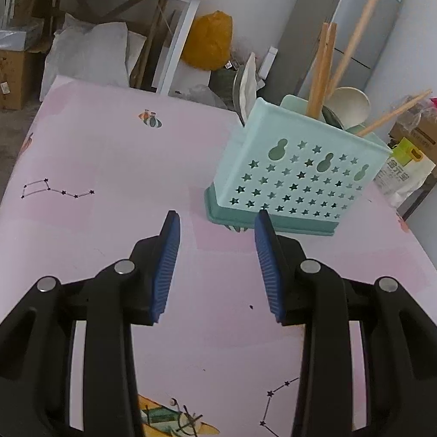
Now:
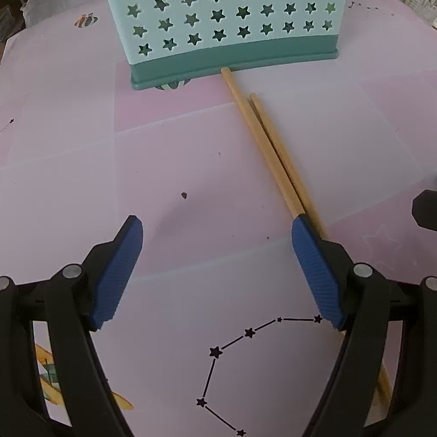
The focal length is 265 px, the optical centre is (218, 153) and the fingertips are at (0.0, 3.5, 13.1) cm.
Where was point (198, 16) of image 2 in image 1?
[277, 195]
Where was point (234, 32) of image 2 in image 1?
[288, 209]
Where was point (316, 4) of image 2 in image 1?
[337, 204]
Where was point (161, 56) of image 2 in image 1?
[240, 208]
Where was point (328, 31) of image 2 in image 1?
[335, 219]
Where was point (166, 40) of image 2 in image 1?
[250, 201]
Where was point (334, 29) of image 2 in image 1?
[339, 219]
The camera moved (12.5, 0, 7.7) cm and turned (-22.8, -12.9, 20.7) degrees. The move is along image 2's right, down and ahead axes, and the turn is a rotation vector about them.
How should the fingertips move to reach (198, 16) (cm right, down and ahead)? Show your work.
Same point in image 1: (277, 195)
Lens distortion: noticeable, but triangulation still works here
With the camera's turn undone = (277, 195) rotated by (22.8, 12.9, -20.7) degrees = (339, 50)
Disparity in x = 339 - 198 = 141 px
Pixels from centre = 339 - 218 = 121 px
Depth = (focal length * move right - pixels from centre * move ahead) / disparity = (265 * 12.5 - 121 * 7.7) / 141 = (3312.5 - 931.7) / 141 = 2380.8 / 141 = 16.9 cm
Right of the camera ~ -1.4 cm
Down from the camera ~ -9.7 cm
Offset = (right, down, depth) - fingertips = (-1.4, -9.7, 16.9) - (0.0, 3.5, 13.1) = (-1.4, -13.2, 3.8) cm
Is that point where the fingertips would close? no
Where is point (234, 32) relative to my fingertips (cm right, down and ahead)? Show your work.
Same point in image 1: (288, 209)
Lens distortion: noticeable, but triangulation still works here
With the camera's turn undone = (288, 209) rotated by (22.8, 12.9, -20.7) degrees = (356, 61)
Disparity in x = 356 - 234 = 122 px
Pixels from centre = 356 - 218 = 138 px
Depth = (focal length * move right - pixels from centre * move ahead) / disparity = (265 * 12.5 - 138 * 7.7) / 122 = (3312.5 - 1062.6) / 122 = 2249.9 / 122 = 18.4 cm
Right of the camera ~ 1.2 cm
Down from the camera ~ -9.1 cm
Offset = (right, down, depth) - fingertips = (1.2, -9.1, 18.4) - (0.0, 3.5, 13.1) = (1.2, -12.6, 5.3) cm
Is that point where the fingertips would close? no
